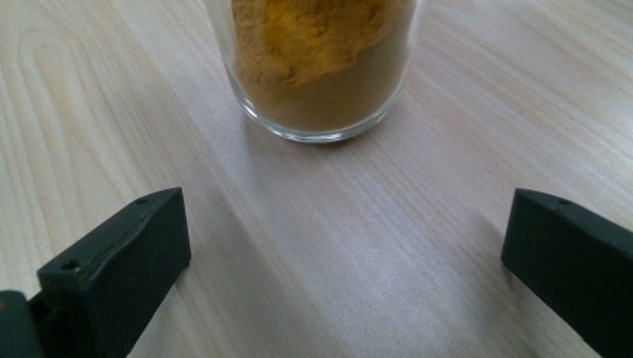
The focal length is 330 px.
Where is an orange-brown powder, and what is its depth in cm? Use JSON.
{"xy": [321, 52], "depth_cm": 10.4}
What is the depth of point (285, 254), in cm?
12.7
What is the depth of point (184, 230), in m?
0.093
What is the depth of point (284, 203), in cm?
13.7
